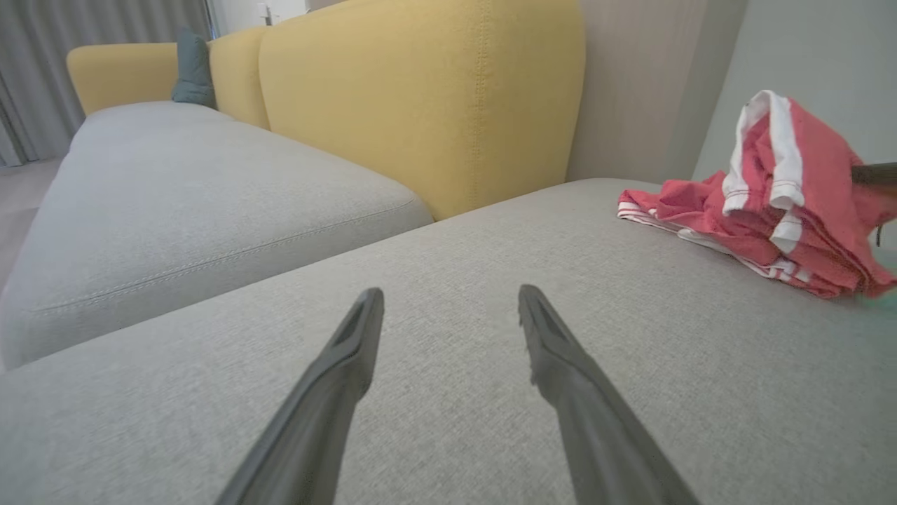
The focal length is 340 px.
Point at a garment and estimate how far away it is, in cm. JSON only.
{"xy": [827, 189], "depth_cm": 23.9}
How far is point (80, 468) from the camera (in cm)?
14.2
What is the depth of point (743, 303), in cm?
25.1
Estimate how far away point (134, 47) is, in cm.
184.0
